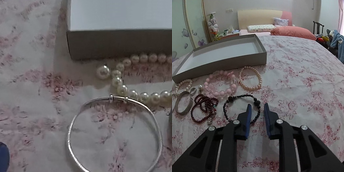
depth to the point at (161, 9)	25.9 cm
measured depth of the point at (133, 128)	14.6 cm
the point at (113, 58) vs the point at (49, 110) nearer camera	the point at (49, 110)
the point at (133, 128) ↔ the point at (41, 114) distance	7.3 cm
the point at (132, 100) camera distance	15.5 cm
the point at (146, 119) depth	15.0 cm
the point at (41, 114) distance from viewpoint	15.9 cm
